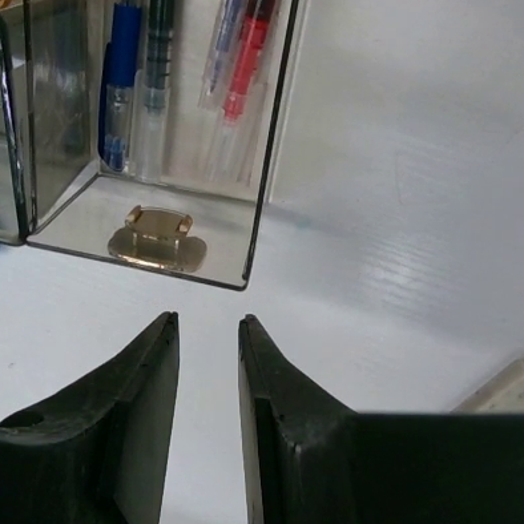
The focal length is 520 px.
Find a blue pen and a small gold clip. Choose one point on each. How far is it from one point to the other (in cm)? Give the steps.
Blue pen: pixel (120, 77), depth: about 20.4 cm
Small gold clip: pixel (156, 236), depth: about 20.3 cm
Gap in the image plane: about 6.4 cm
Depth gap = 20.4 - 20.3 = 0.1 cm
Distance = sqrt(gap in the image plane^2 + depth gap^2) = sqrt(6.4^2 + 0.1^2) = 6.4 cm
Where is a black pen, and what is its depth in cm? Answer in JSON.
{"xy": [164, 21], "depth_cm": 19.2}
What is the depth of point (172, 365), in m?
0.151
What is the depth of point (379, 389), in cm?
27.0
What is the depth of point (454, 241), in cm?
22.3
